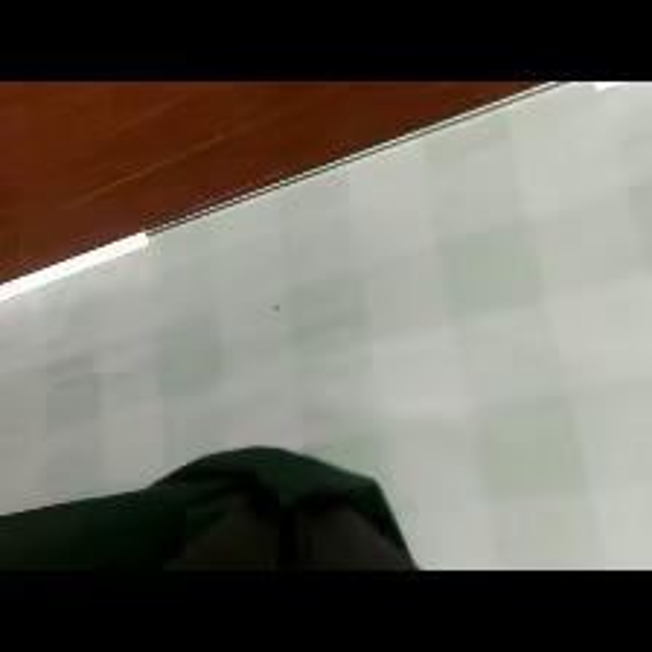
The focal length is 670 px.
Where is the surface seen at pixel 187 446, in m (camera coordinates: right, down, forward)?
(-0.050, 0.044, 0.349)

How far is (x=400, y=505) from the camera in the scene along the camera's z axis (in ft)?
0.975

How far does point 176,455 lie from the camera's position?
1.153 ft

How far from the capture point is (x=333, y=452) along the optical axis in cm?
31.4

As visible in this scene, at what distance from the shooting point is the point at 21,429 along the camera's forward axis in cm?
40.1

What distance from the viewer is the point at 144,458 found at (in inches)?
14.21

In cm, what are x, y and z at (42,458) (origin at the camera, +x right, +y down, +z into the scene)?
(-14.1, 5.6, 39.1)

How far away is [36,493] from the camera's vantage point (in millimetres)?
388

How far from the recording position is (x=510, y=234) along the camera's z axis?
0.301 metres

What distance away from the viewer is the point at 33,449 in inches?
15.51

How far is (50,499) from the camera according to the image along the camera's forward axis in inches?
15.06

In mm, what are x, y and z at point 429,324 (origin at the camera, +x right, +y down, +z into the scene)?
(67, -17, 307)
